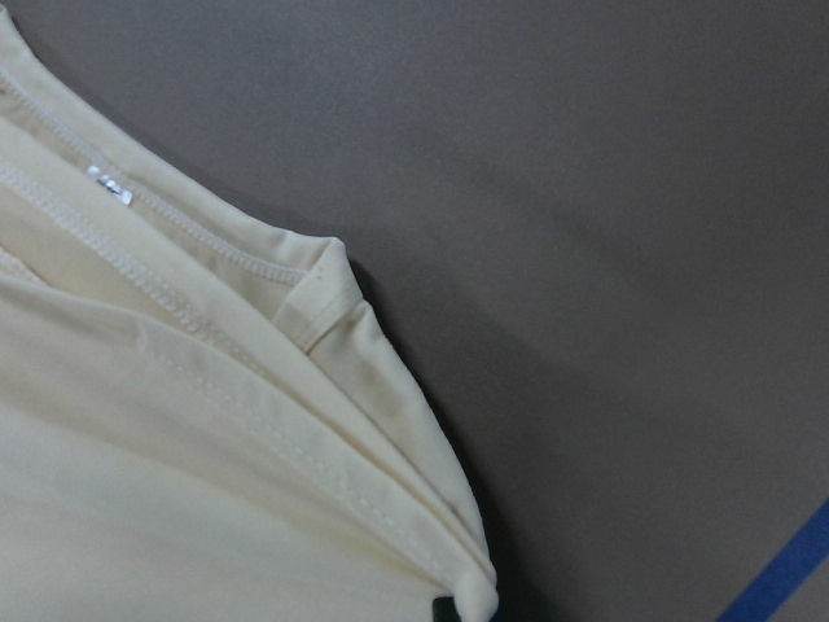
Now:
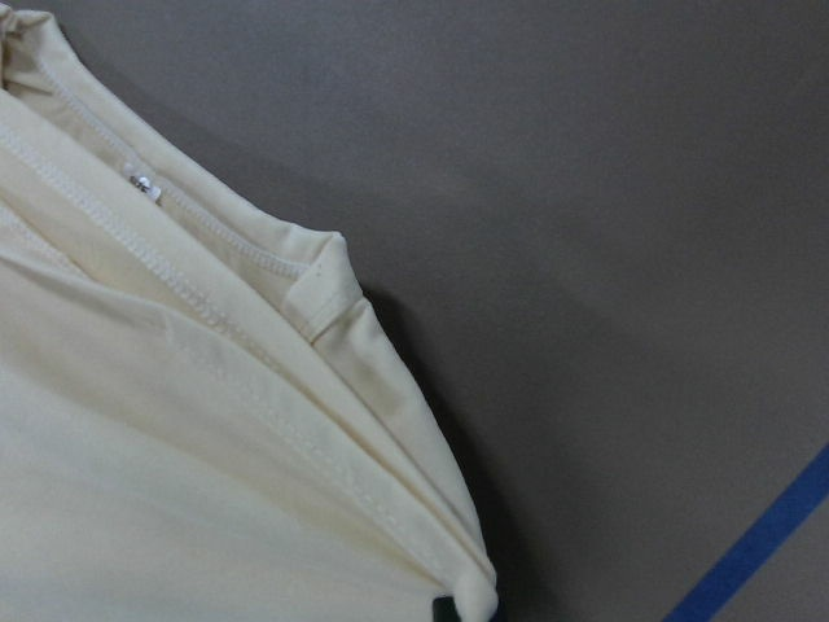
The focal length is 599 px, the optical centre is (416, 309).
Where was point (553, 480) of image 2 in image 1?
[554, 512]
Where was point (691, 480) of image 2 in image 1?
[702, 512]
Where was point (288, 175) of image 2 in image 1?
[266, 182]
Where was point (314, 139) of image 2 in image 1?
[295, 144]
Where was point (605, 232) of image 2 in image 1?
[609, 245]
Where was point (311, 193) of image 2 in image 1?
[292, 202]
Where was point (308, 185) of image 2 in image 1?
[289, 194]
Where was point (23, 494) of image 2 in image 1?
out of view
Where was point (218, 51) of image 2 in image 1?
[191, 49]
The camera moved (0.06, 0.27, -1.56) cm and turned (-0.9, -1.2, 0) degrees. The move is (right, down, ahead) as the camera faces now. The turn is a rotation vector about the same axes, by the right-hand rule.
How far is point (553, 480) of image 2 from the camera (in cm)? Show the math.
Match in image 1: (554, 512)
Lens distortion: small
Corrected for the turn = (554, 512) rotated by (0.9, 1.2, 0) degrees = (567, 503)
Parallax in y = 503 - 480 = 23 px
Pixels from centre = 503 - 309 = 194 px
Depth = (focal length * move down - pixels from centre * move ahead) / parallax = (599 * 0.27 - 194 * (-1.56)) / 23 = (161.73 - (-302.64)) / 23 = 464.37 / 23 = 20.2 cm
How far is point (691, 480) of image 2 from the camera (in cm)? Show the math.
Match in image 1: (702, 512)
Lens distortion: small
Corrected for the turn = (702, 512) rotated by (0.9, 1.2, 0) degrees = (716, 504)
Parallax in x = 716 - 691 = 25 px
Pixels from centre = 716 - 416 = 300 px
Depth = (focal length * move right - pixels from centre * move ahead) / parallax = (599 * 0.06 - 300 * (-1.56)) / 25 = (35.94 - (-468)) / 25 = 503.94 / 25 = 20.2 cm
